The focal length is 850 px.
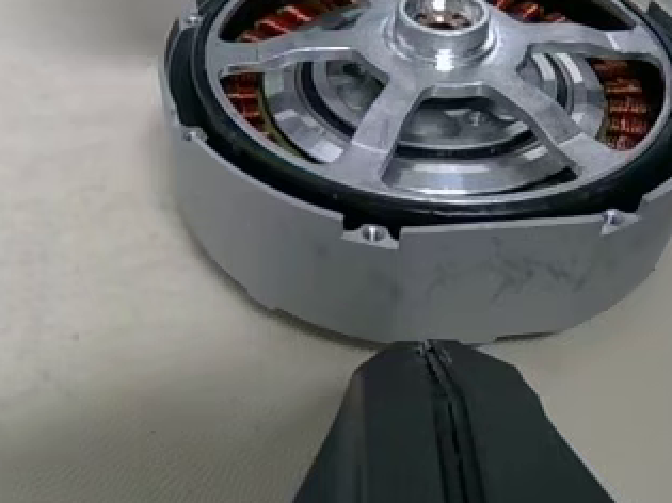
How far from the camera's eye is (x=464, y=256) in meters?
0.119

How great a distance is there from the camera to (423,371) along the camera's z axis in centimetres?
9.2

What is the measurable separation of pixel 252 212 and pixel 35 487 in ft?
0.166

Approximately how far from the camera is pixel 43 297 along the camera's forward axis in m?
0.145

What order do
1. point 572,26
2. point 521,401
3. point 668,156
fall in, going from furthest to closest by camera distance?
point 572,26, point 668,156, point 521,401

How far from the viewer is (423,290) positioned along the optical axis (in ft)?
0.406

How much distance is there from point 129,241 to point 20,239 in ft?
0.065

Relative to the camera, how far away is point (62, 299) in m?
0.145

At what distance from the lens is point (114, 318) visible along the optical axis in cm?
14.2

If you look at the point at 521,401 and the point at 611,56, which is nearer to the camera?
the point at 521,401

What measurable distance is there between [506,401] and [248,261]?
0.062m

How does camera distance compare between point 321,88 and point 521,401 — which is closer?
point 521,401

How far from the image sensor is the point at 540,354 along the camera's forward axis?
0.450 feet

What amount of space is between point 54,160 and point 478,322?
0.305ft

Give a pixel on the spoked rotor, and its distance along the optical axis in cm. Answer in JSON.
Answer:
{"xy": [308, 20], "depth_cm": 16.5}

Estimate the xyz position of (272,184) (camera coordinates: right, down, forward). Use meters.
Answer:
(-0.010, -0.010, 0.128)

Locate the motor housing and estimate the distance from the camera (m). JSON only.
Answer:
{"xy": [417, 241], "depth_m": 0.116}

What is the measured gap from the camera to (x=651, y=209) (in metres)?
0.123

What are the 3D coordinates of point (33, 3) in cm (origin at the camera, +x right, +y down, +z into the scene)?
(-7.5, -6.1, 21.3)
